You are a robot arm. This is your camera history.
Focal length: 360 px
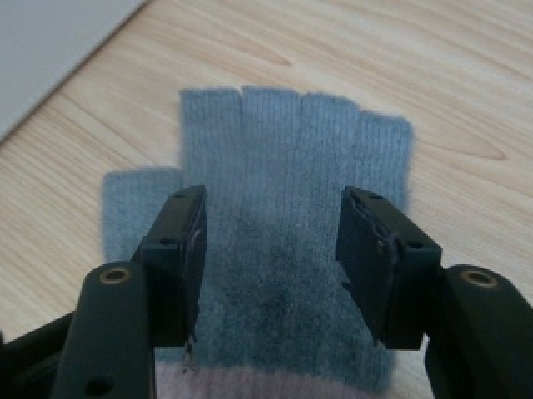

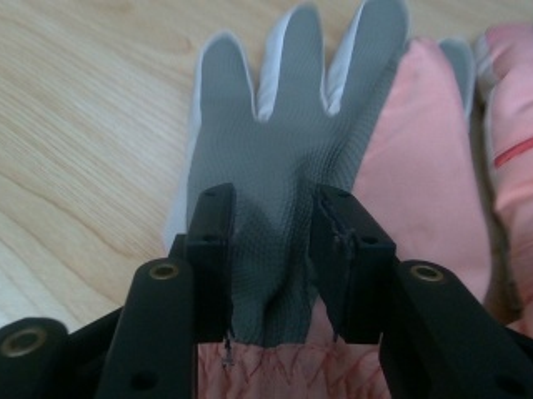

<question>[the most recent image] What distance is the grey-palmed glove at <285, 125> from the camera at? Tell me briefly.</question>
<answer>Roughly 126 mm.</answer>
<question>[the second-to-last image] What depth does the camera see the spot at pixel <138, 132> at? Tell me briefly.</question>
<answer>Close to 146 mm.</answer>
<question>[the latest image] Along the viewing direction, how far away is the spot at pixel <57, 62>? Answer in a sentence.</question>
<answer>Its depth is about 166 mm.</answer>
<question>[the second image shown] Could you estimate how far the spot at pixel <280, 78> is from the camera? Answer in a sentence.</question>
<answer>I'd say 140 mm.</answer>
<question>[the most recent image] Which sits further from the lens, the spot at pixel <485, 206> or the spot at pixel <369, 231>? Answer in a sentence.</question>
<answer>The spot at pixel <485, 206>, it's more distant.</answer>
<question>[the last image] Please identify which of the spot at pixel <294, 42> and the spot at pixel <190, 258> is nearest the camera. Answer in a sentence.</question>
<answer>The spot at pixel <190, 258> is closer to the camera.</answer>
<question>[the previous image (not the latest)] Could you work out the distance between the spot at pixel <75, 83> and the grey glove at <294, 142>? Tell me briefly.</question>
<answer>Looks like 100 mm.</answer>
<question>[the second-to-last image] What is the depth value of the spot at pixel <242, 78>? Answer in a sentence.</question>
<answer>Its depth is about 162 mm.</answer>
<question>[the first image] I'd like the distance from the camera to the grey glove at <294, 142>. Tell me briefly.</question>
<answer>Approximately 137 mm.</answer>
